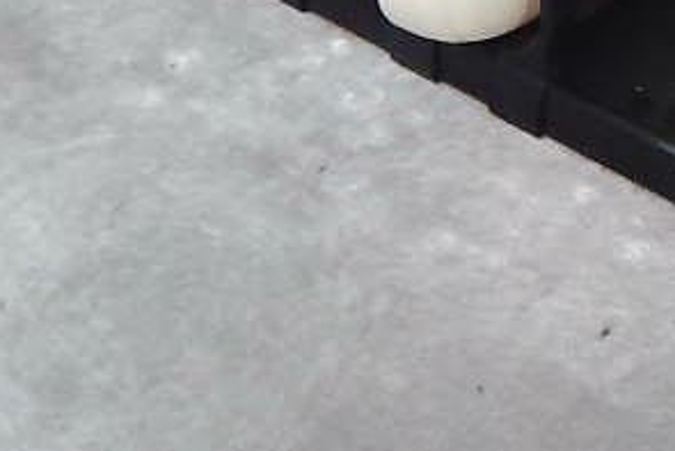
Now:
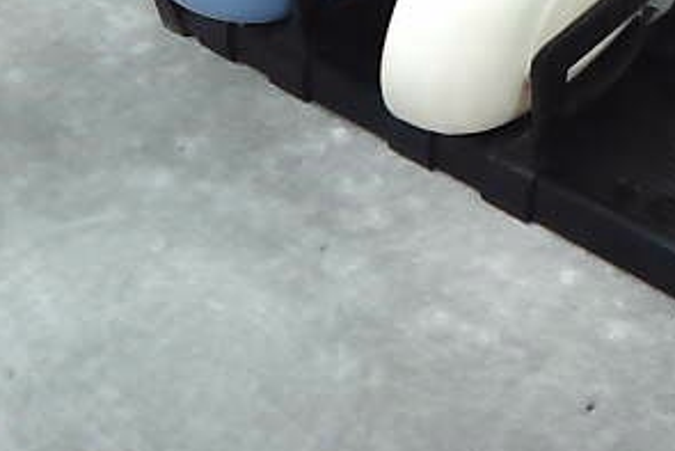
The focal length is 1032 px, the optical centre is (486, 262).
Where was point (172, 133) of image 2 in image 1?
[163, 49]
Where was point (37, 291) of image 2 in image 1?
[26, 219]
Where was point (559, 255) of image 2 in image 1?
[573, 170]
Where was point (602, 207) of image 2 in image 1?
[618, 118]
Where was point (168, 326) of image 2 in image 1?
[162, 253]
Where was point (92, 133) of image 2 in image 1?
[79, 50]
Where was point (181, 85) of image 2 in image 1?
out of view
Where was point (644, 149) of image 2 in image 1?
[663, 55]
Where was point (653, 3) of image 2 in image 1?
out of view
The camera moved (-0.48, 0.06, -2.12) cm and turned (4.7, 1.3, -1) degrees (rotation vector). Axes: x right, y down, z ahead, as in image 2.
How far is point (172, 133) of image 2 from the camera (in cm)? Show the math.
Match in image 1: (163, 49)
Lens distortion: small
Corrected for the turn = (163, 49) rotated by (-4.7, -1.3, 1) degrees = (145, 129)
Parallax in x = 145 − 172 = -27 px
Pixels from centre = 145 − 486 = -341 px
Depth = (focal length × move right − pixels from centre × move ahead) / parallax = (1032 × (-0.48) − (-341) × (-2.12)) / (-27) = (-495.36 − 722.92) / (-27) = -1218.28 / (-27) = 45.1 cm
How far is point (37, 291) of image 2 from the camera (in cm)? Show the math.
Match in image 1: (26, 219)
Lens distortion: small
Corrected for the turn = (26, 219) rotated by (-4.7, -1.3, 1) degrees = (-2, 295)
Parallax in x = -2 − 37 = -39 px
Pixels from centre = -2 − 486 = -488 px
Depth = (focal length × move right − pixels from centre × move ahead) / parallax = (1032 × (-0.48) − (-488) × (-2.12)) / (-39) = (-495.36 − 1034.56) / (-39) = -1529.92 / (-39) = 39.2 cm
